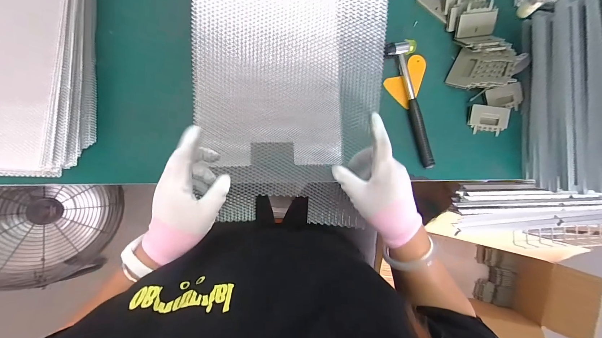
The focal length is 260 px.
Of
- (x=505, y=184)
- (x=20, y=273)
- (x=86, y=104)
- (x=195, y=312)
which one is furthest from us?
(x=20, y=273)

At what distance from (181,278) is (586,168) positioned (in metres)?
0.644

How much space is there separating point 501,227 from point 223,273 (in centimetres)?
95.5

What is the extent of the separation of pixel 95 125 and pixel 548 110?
799 millimetres

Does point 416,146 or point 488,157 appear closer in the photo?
point 416,146

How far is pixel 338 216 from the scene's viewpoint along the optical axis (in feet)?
1.280

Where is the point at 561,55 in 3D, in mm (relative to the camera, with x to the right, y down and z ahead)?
(479, -209, 481)

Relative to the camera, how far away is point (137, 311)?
0.792 ft

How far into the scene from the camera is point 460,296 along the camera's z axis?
1.263 feet

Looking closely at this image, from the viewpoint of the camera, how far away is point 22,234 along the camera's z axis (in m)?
0.746

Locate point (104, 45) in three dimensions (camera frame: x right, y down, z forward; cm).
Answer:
(-31.9, -20.0, 42.3)

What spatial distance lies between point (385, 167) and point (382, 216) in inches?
2.56

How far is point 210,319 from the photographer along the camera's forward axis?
0.802 ft

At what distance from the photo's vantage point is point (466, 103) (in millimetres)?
527

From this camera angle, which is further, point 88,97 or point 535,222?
point 535,222

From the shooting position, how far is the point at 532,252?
1.003 metres

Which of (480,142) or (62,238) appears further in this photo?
(62,238)

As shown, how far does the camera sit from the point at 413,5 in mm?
520

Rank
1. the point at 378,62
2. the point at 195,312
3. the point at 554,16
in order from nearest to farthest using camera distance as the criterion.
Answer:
1. the point at 195,312
2. the point at 378,62
3. the point at 554,16

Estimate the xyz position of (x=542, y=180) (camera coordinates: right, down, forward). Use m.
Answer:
(0.464, 0.022, 0.501)

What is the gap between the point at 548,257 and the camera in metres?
0.966

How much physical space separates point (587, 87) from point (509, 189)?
0.798 ft

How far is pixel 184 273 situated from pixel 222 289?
0.054m
